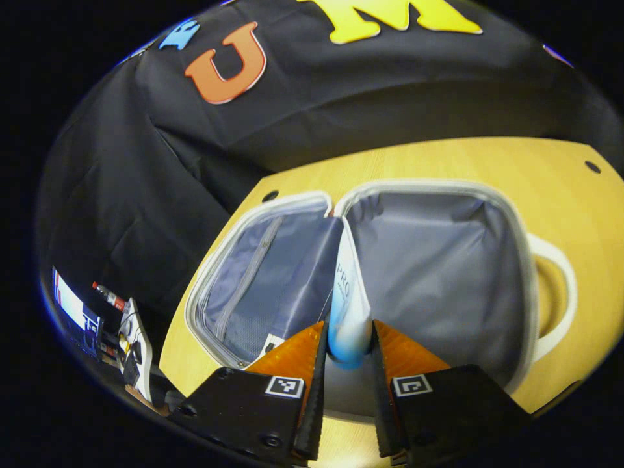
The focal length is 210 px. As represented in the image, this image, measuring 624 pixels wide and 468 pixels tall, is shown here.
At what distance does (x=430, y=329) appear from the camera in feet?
0.469

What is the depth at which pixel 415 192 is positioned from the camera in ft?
0.676

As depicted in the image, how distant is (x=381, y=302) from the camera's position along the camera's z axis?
0.186 m

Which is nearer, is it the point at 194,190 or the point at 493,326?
the point at 493,326

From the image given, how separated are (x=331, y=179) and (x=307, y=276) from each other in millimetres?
310

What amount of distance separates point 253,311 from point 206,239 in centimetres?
64.3

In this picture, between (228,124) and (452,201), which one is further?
(228,124)

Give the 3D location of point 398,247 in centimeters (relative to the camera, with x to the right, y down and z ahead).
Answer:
(9.7, 1.7, 21.7)

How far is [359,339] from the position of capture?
10.7cm

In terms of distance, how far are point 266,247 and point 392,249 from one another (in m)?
0.169

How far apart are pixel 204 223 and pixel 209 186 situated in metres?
0.158

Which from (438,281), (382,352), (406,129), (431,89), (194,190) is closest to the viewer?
(382,352)

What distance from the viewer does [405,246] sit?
213mm

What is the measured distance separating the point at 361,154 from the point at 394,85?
21.2 cm

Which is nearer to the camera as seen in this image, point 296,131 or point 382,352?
point 382,352

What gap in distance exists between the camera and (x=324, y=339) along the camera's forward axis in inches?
4.47

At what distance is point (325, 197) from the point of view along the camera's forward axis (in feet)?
0.926

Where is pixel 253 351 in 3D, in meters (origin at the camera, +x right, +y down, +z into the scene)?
(-0.068, 0.137, 0.177)

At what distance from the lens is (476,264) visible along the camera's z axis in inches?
6.07

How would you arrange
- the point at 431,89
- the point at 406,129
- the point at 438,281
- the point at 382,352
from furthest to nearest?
the point at 406,129 → the point at 431,89 → the point at 438,281 → the point at 382,352

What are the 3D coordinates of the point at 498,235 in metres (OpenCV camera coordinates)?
(0.187, 0.001, 0.147)

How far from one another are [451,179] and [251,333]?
1.246 ft

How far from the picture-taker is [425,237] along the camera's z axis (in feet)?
0.676
